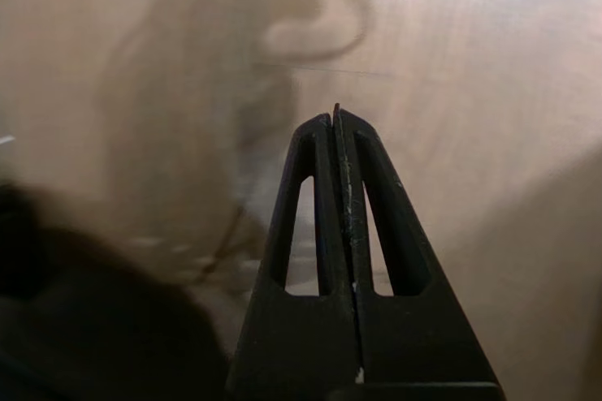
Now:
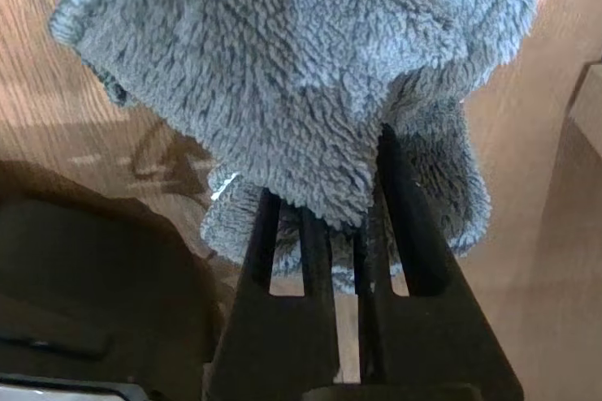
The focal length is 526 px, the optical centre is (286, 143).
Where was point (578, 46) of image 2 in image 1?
out of view
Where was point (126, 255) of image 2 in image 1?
[164, 339]
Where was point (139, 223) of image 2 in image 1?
[179, 311]
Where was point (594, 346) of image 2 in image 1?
out of view
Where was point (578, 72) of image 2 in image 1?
out of view
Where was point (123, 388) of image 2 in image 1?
out of view
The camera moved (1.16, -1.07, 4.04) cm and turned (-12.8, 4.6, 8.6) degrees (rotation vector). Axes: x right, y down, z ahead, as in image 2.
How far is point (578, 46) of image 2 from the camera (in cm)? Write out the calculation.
Same point in image 1: out of view, so can't triangulate
Estimated depth ≈ 47.0 cm
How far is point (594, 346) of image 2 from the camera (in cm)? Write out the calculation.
Same point in image 1: out of view, so can't triangulate
Estimated depth ≈ 82.3 cm
